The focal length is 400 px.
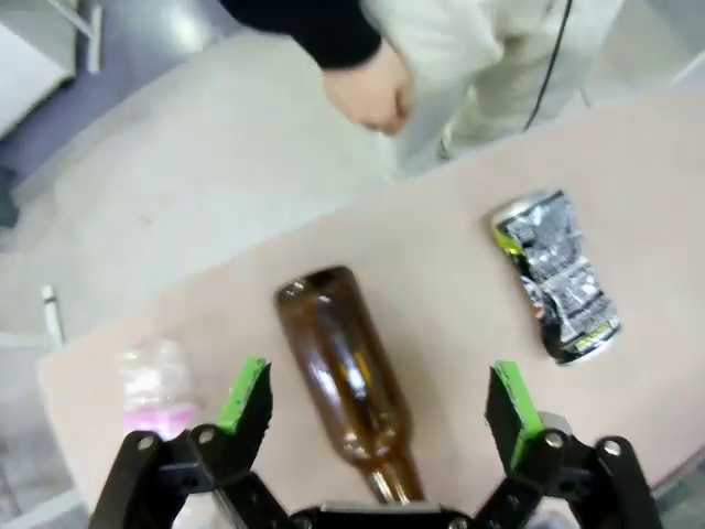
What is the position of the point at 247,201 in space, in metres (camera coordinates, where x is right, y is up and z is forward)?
(-0.344, 0.227, 1.265)

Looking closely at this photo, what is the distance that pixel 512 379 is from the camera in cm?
12.0

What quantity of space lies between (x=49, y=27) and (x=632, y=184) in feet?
7.584

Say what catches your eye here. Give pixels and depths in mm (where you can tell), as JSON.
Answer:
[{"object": "brown bottle", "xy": [347, 387], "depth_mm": 228}, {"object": "small clear bottle", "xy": [154, 387]}]

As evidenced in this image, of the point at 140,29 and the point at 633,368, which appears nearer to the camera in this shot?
the point at 633,368

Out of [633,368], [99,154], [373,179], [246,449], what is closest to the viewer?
[246,449]

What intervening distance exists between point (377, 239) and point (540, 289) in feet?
0.386

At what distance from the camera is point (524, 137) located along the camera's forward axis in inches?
11.02

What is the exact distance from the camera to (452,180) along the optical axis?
0.927 feet

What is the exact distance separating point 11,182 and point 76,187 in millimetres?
594

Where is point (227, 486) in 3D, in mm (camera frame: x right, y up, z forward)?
(-29, -51, 81)

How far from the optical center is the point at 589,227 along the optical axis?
0.264 metres

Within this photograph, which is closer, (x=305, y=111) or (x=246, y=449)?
(x=246, y=449)

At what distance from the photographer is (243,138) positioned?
129.5cm

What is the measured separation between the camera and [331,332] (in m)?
0.231

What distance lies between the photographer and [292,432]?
0.901ft

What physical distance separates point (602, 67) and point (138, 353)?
1.507 m

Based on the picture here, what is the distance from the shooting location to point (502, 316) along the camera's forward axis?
266 mm
